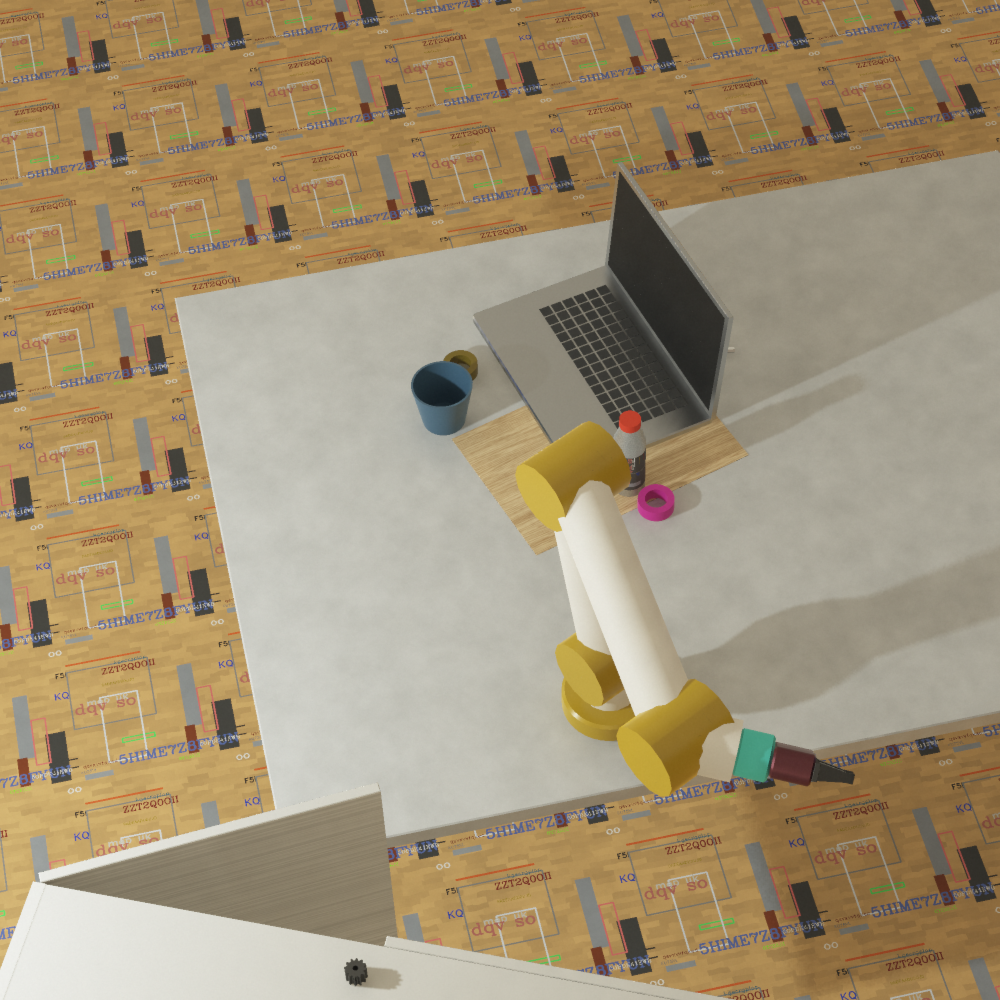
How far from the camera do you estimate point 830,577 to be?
364.5cm

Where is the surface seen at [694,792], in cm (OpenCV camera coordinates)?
(30.6, 46.0, 416.5)

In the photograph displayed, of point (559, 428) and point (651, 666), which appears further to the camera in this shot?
point (559, 428)

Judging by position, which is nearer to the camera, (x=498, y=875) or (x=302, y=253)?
(x=498, y=875)

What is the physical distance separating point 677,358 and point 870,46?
1.59 metres

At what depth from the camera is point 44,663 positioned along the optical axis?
14.275ft

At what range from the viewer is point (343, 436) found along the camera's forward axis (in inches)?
150.52

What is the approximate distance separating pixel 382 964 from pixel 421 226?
2.16 m

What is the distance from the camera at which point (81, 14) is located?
209.89 inches

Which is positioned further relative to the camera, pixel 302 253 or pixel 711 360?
pixel 302 253

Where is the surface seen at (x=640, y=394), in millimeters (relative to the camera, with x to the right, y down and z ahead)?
(204, -153, 3839)

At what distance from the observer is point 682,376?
3.86 meters

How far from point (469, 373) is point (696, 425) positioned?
33.4 centimetres

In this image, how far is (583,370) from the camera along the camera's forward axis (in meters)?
3.87

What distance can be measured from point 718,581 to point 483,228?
1467 millimetres

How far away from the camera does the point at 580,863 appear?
13.425 feet

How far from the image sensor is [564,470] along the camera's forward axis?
3.18 m
